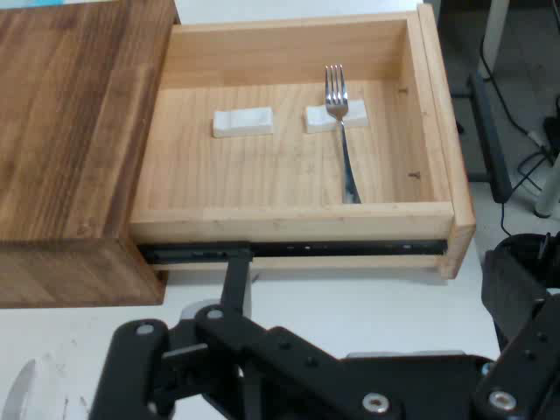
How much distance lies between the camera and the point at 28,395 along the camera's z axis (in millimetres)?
509

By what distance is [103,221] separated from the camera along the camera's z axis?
18.28 inches

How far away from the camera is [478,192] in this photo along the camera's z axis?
4.662 feet

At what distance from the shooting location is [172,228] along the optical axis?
488 millimetres

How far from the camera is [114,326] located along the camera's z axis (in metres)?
0.545

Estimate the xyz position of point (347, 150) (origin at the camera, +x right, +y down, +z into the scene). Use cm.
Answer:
(7.9, -7.0, 62.0)

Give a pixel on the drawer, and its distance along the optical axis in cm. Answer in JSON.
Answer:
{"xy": [289, 214], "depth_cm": 47.0}

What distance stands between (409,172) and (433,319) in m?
0.163

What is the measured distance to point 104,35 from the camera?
2.020 ft

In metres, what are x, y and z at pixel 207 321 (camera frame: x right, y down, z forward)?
(-0.018, 0.028, 0.133)

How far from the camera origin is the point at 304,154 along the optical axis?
630 millimetres

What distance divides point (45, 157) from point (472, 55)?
1488mm

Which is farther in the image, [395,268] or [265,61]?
[265,61]

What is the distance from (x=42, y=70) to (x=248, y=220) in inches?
12.18

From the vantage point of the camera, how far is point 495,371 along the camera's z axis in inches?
3.99

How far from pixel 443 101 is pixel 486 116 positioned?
9.4cm

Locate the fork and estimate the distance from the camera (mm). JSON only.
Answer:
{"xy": [337, 107], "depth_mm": 638}

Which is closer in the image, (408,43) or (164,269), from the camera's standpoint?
(164,269)
